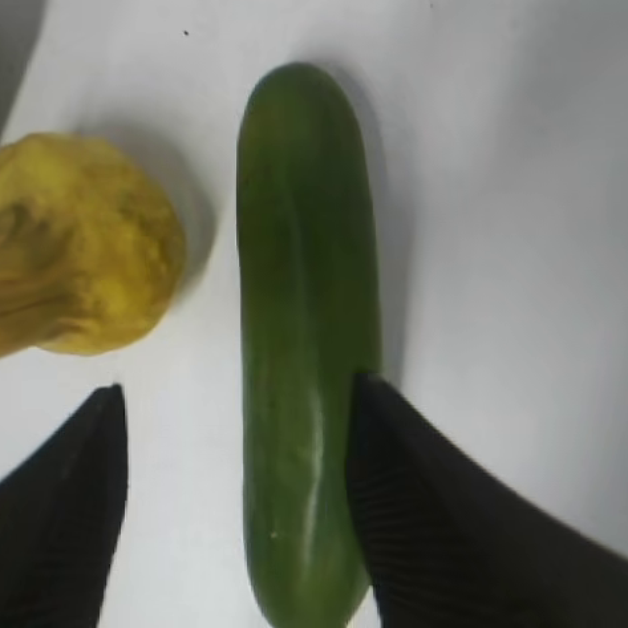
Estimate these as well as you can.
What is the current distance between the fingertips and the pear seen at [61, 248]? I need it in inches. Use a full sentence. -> The gap between the jaw tips and the pear seen at [61, 248] is about 3.2 inches.
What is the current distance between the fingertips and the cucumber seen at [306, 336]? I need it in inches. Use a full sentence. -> The gap between the jaw tips and the cucumber seen at [306, 336] is about 2.6 inches.
